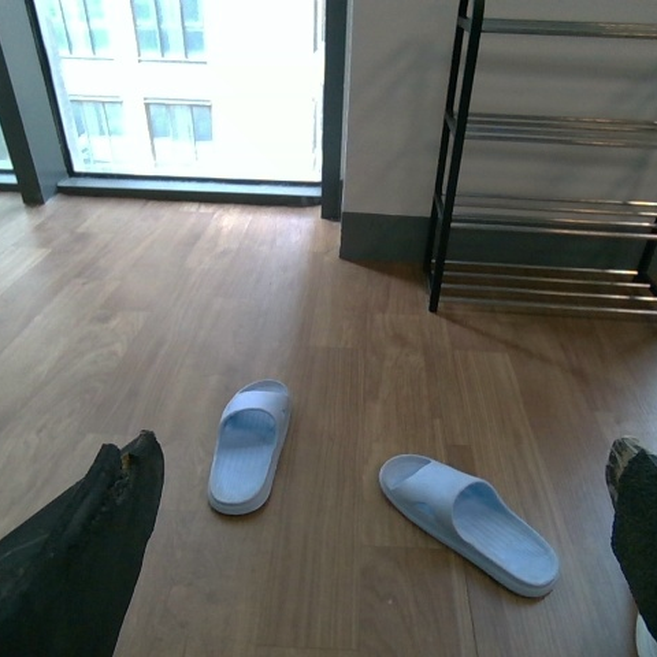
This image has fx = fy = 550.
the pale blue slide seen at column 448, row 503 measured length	238 mm
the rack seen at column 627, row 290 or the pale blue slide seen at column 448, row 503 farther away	the rack
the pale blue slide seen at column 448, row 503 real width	89 mm
